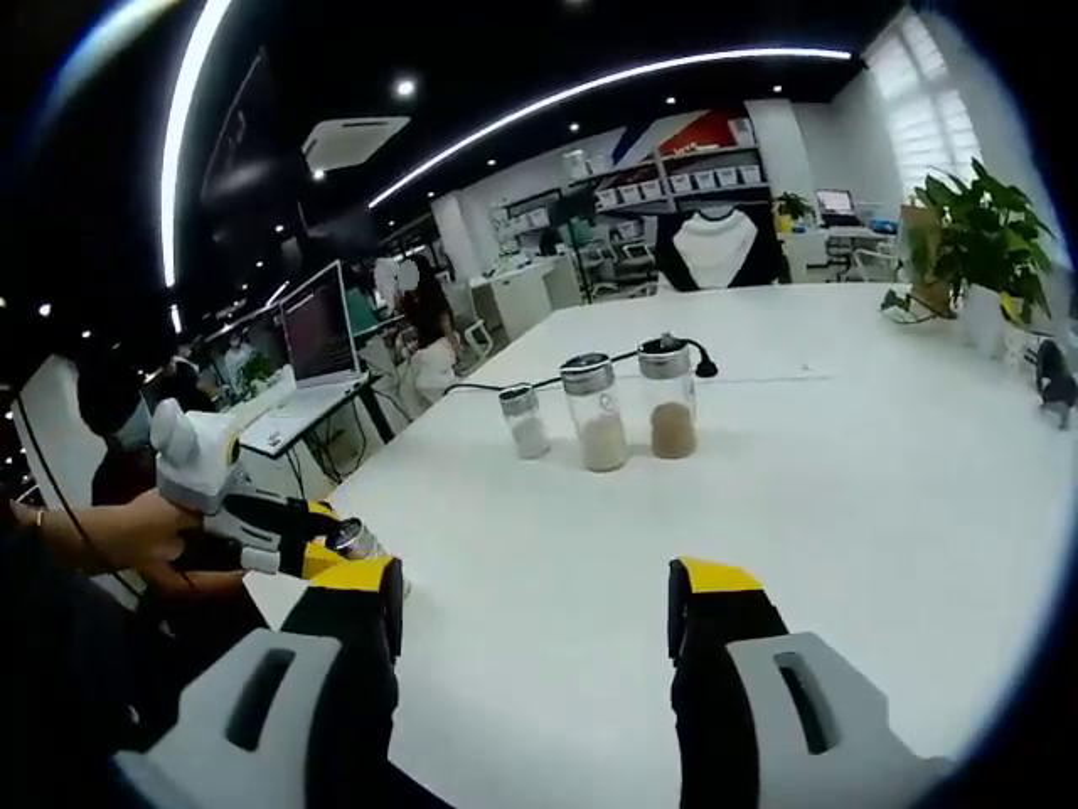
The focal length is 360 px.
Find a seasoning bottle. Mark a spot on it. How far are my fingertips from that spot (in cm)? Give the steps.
Where the fingertips would meet: at (563, 548), depth ≈ 12.8 cm
Seasoning bottle: at (590, 371), depth ≈ 34.0 cm
Forward = object depth − fingertip depth = 34.0 − 12.8 = 21.2 cm
Right of the fingertips ≈ 4.3 cm
Down from the fingertips ≈ -8.7 cm
Total distance = √(forward² + right² + down²) = √(21.2² + 4.3² + (-8.7)²) = 23.3 cm
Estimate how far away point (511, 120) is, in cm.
314.5
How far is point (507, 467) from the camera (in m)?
0.454
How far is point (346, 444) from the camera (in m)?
2.308
